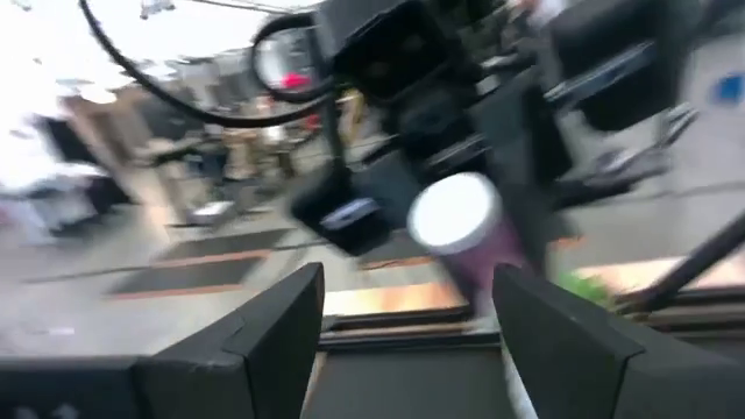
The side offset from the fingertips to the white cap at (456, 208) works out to 1.6 cm right.
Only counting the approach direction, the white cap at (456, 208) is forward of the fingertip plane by 1.8 cm.
